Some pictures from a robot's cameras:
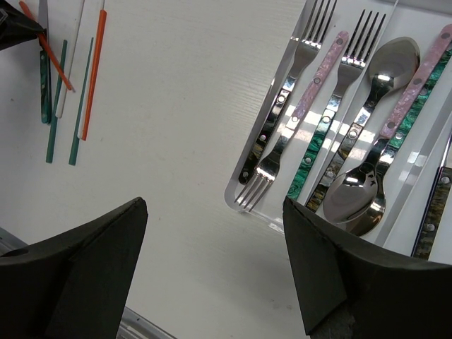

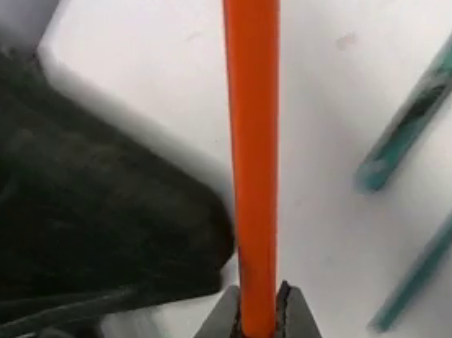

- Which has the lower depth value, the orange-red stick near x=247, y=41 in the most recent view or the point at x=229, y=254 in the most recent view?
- the orange-red stick near x=247, y=41 in the most recent view
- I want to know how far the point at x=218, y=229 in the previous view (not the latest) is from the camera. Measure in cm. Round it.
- 34 centimetres
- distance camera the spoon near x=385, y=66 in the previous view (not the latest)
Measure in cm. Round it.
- 27 centimetres
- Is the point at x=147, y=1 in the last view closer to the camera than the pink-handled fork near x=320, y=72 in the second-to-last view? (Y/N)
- N
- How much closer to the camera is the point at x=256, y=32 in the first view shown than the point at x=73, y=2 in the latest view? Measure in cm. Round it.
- 19 centimetres
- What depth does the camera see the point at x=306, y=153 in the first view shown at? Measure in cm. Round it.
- 29 centimetres
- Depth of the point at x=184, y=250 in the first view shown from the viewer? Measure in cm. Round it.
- 35 centimetres
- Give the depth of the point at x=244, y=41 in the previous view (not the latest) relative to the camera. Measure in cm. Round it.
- 33 centimetres
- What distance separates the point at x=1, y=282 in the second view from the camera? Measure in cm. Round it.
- 10 centimetres
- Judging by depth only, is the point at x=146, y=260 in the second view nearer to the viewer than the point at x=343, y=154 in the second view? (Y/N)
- Y
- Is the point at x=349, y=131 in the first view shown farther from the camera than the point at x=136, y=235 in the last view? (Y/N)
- Y
